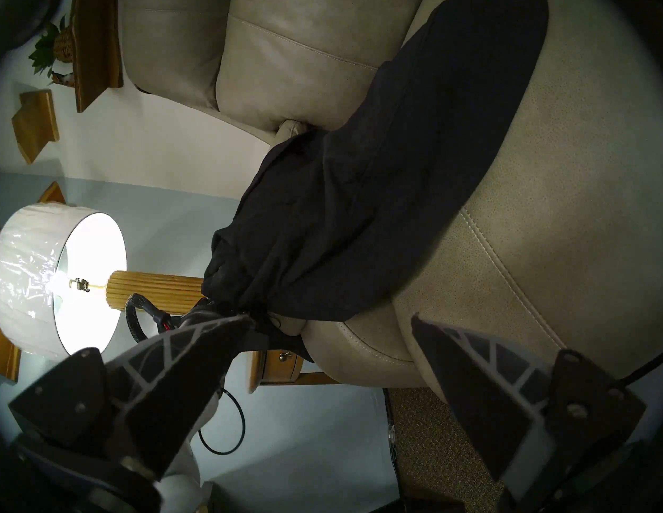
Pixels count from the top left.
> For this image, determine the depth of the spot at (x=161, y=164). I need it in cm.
125.7cm.
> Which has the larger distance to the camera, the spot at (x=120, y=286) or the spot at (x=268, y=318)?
The spot at (x=120, y=286).
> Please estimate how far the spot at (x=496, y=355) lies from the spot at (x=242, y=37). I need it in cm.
64.1cm.
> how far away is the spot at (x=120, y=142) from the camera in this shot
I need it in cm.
111.1cm.
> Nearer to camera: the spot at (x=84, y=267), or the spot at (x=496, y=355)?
The spot at (x=496, y=355).
